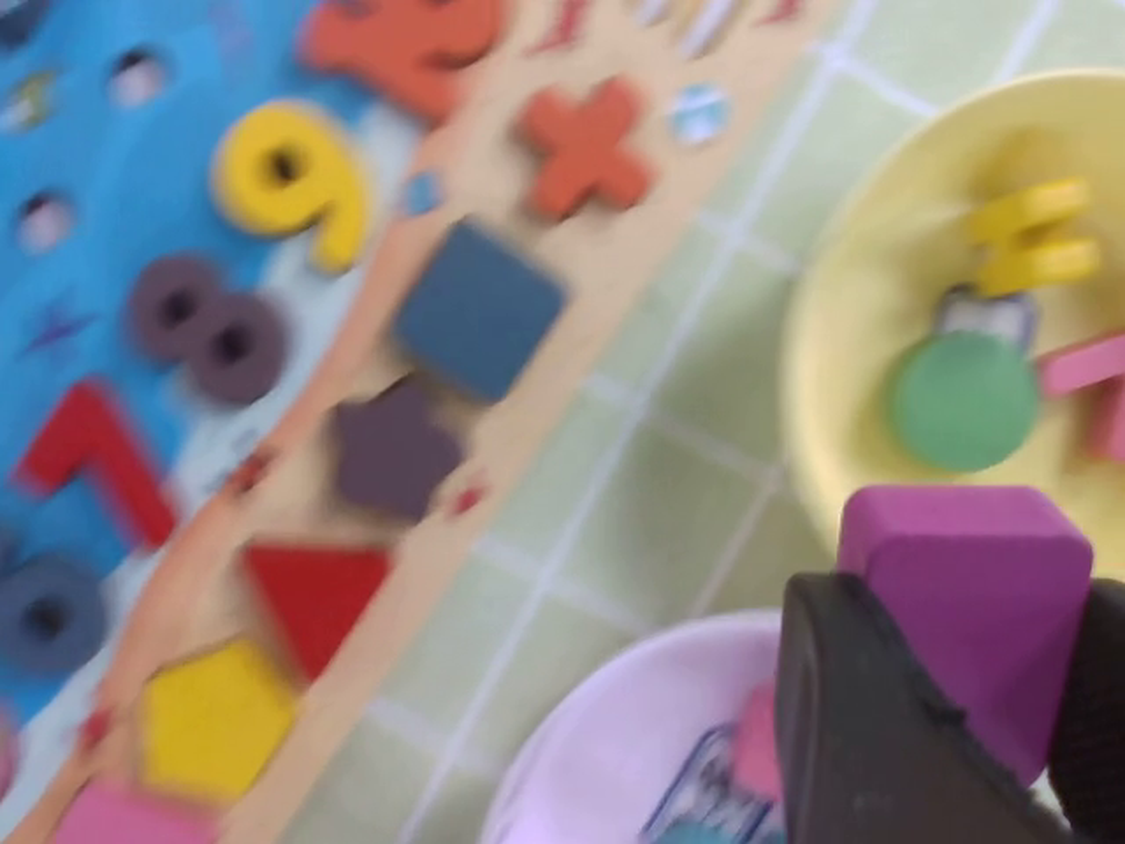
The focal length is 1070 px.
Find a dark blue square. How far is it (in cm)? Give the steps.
Location: (477, 308)
Endpoints: (433, 375), (519, 253)
Size in pixels = sqrt((519 - 433)^2 + (375 - 253)^2) = 149 px
Actual size ≈ 3.6 cm
Depth = focal length * actual size / size in pixels = 1070 * 3.6 / 149 = 25.9 cm
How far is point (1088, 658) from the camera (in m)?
0.11
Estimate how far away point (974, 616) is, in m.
0.11
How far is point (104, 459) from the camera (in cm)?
25.3
